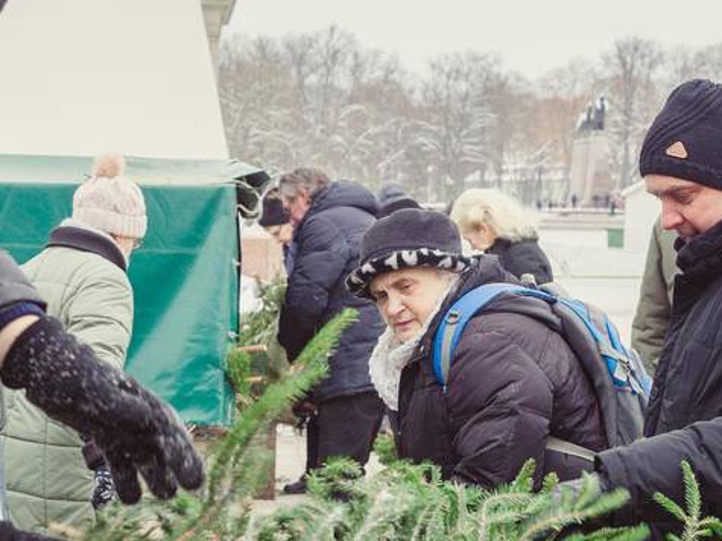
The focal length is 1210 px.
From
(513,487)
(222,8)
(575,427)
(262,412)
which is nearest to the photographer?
(262,412)

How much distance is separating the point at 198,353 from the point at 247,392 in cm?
50

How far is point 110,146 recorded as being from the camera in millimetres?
9927

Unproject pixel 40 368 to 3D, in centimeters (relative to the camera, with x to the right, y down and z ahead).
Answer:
(-53, 16, 204)

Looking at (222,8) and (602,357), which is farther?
(222,8)

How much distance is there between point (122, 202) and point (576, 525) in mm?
3133

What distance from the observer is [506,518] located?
225 cm

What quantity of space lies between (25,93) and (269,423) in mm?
8334

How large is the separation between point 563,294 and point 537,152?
2835 inches

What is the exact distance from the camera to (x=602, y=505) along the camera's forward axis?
2.26 meters

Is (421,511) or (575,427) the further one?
(575,427)

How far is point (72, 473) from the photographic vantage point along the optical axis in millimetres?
4776

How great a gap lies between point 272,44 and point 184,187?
161 ft

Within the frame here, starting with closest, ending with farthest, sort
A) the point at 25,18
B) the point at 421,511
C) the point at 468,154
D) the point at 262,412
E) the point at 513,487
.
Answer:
the point at 262,412
the point at 421,511
the point at 513,487
the point at 25,18
the point at 468,154

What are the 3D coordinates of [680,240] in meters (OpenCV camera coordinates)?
(0.87, -0.08, 3.29)

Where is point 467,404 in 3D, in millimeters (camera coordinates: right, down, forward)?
(286, 361, 3237)

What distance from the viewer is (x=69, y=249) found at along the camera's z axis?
499 centimetres

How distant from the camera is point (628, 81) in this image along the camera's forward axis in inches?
2657

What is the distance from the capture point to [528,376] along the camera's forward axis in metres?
3.22

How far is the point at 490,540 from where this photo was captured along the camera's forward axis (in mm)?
2159

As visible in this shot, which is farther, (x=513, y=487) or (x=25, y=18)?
(x=25, y=18)

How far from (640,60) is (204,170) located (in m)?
61.9

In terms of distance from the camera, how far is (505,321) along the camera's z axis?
3314 mm
